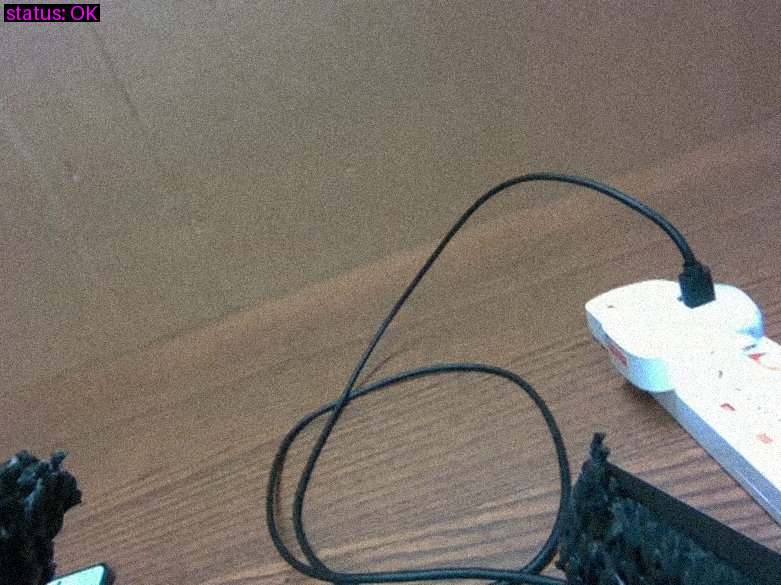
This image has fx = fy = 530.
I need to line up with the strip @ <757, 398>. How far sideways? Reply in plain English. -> 21.3 cm right.
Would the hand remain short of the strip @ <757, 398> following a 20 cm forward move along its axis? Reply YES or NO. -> NO
